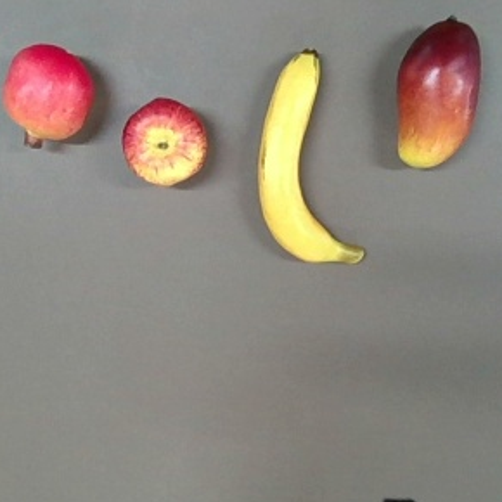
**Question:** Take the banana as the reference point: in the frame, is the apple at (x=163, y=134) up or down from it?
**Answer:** up

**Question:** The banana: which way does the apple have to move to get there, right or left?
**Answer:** right

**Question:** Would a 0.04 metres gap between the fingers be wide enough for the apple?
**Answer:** no

